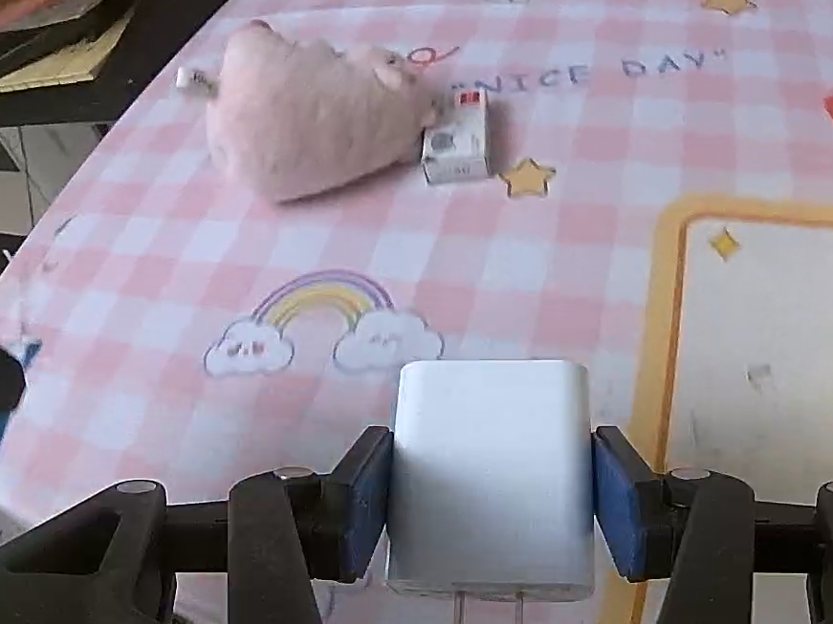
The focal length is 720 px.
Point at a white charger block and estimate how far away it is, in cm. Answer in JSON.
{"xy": [493, 479], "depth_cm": 13.0}
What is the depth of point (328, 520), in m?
0.098
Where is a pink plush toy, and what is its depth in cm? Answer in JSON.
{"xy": [313, 116], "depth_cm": 30.1}
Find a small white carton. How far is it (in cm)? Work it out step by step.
Pixel: (457, 138)
Edges: (423, 139), (489, 134)
Apparent span = √((489 − 423)² + (139 − 134)²) = 66 px
Actual span ≈ 3.2 cm
Depth = focal length × actual span ÷ apparent span = 720 × 3.2 ÷ 66 = 34.9 cm
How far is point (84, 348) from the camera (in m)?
0.308
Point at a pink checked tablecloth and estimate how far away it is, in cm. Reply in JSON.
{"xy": [606, 37], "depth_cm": 39.9}
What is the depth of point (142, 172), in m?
0.390
